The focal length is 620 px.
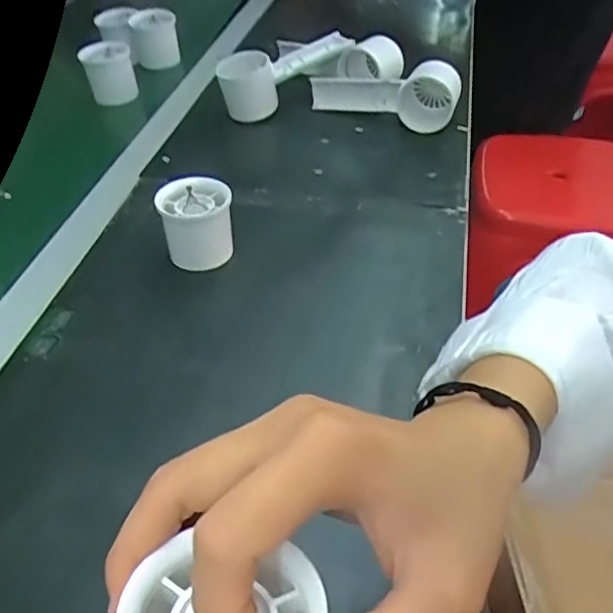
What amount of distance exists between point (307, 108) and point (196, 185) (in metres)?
0.232

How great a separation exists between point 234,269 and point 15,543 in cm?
25.5

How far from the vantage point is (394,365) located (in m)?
0.418

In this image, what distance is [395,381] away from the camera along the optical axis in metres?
0.407

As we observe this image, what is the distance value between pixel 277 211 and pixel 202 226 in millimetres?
102

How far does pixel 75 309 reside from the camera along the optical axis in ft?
1.490

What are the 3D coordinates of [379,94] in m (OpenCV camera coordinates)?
(0.078, -0.227, 0.662)

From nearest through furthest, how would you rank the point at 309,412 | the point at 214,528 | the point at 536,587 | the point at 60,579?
the point at 214,528, the point at 309,412, the point at 60,579, the point at 536,587

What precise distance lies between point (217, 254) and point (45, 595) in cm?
26.8

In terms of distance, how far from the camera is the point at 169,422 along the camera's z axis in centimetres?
38.1

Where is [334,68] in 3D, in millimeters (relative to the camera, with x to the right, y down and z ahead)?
(31, -271, 704)

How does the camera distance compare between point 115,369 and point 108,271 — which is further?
point 108,271

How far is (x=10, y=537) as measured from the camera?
1.046ft

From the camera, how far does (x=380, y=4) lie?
886 millimetres

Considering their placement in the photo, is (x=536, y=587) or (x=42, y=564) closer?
(x=42, y=564)

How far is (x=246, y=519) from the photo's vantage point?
6.08 inches

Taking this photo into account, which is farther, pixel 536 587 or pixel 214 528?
pixel 536 587

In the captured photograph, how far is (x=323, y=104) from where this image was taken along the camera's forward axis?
72.9 cm

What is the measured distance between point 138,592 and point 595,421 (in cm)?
21.5

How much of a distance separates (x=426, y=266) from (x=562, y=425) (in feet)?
0.813

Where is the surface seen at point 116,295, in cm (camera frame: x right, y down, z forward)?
(-14.3, -0.8, 46.6)

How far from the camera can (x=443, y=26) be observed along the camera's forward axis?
3.127 ft

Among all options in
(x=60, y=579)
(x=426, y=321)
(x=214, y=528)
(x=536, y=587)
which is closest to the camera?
(x=214, y=528)
